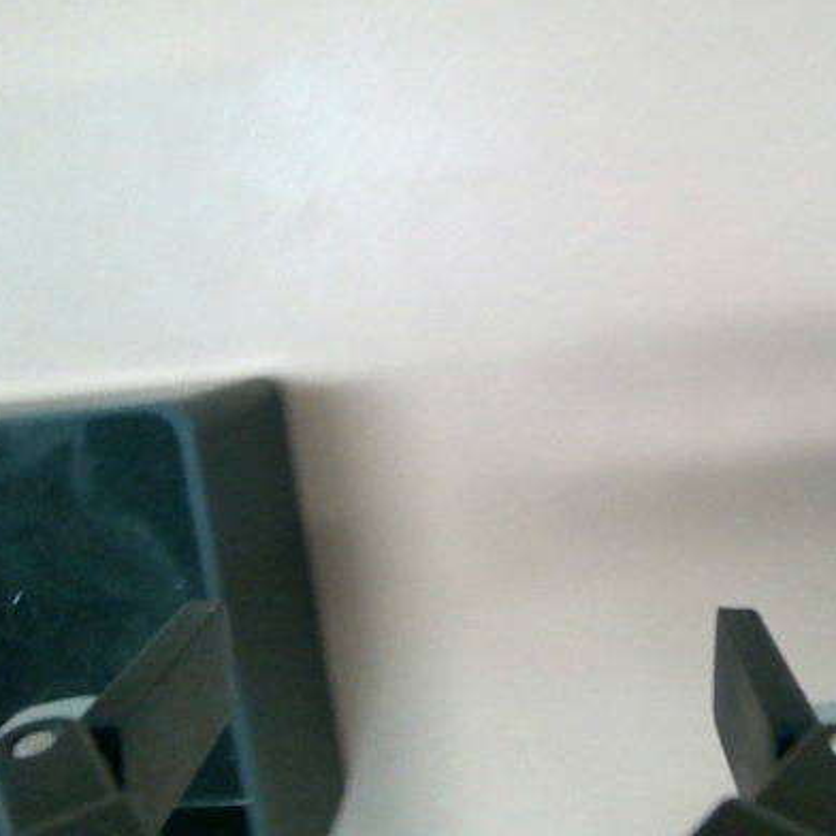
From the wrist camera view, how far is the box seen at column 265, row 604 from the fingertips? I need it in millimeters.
approx 209 mm
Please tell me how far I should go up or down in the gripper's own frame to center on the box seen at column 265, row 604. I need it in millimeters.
74 mm down
